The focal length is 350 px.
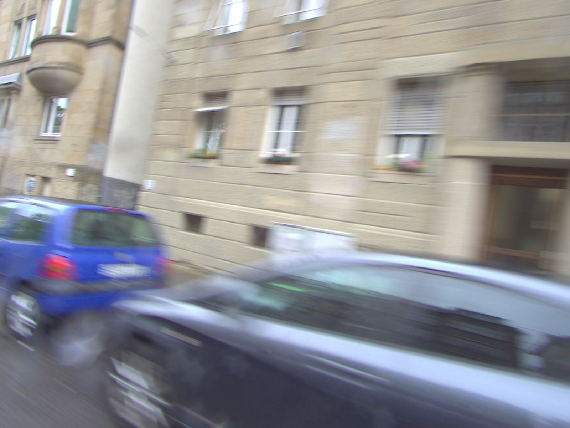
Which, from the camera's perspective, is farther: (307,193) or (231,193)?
(231,193)

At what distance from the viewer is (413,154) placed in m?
6.39

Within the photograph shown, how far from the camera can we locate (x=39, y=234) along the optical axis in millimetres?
4105

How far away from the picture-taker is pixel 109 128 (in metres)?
11.9

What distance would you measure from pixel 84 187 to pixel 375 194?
31.3ft

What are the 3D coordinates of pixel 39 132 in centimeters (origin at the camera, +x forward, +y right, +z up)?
(1365, -940, 299)

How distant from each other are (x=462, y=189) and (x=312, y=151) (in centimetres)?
290

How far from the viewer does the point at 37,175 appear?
512 inches

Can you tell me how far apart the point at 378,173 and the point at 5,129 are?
16.4 m

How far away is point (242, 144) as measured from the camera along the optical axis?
8.16 meters

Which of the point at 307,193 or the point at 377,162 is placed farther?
the point at 307,193

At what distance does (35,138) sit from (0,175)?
8.95 feet

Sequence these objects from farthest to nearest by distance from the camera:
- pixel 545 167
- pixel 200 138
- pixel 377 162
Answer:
1. pixel 200 138
2. pixel 377 162
3. pixel 545 167

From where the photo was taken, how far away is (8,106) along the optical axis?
50.7 ft

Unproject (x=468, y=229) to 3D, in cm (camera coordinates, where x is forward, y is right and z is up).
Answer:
(540, 283, -23)

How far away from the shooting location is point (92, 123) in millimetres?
11640

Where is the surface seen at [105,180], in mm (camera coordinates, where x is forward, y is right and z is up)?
(11982, -6051, 1081)

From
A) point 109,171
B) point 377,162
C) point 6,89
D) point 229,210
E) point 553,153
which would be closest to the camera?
point 553,153

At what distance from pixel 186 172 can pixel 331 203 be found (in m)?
4.19

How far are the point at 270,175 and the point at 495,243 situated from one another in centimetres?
438

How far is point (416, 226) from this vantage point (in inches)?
234

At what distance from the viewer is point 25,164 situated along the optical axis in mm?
13652
